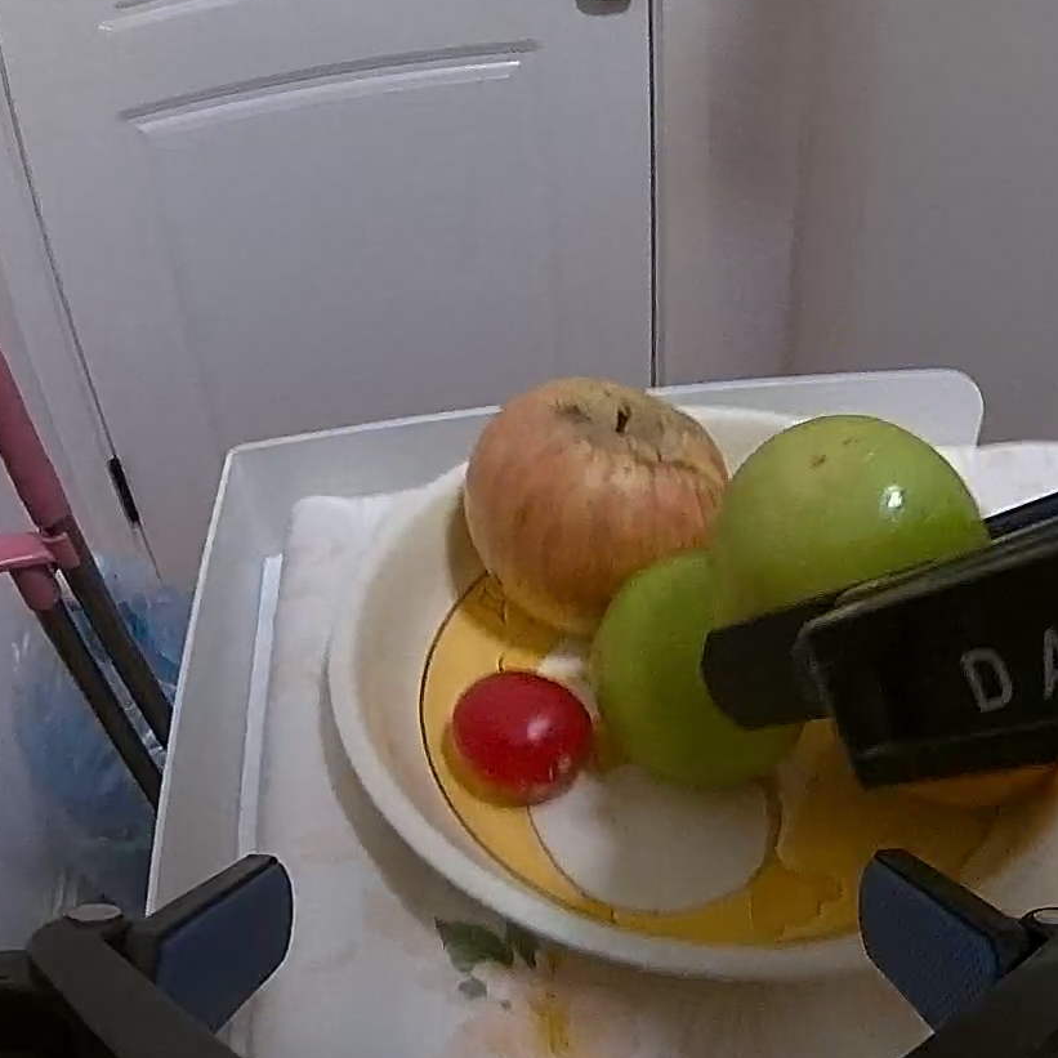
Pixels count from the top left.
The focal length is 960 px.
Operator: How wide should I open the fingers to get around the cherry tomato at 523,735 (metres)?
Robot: 0.035 metres
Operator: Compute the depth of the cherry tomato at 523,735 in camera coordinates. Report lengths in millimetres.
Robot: 219 millimetres
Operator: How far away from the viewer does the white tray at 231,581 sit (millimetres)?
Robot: 264 millimetres
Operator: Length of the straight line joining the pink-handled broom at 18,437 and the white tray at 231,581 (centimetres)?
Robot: 19.5 centimetres
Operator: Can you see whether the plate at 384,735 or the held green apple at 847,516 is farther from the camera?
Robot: the plate
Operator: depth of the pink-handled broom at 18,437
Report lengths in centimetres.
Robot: 36.6 centimetres
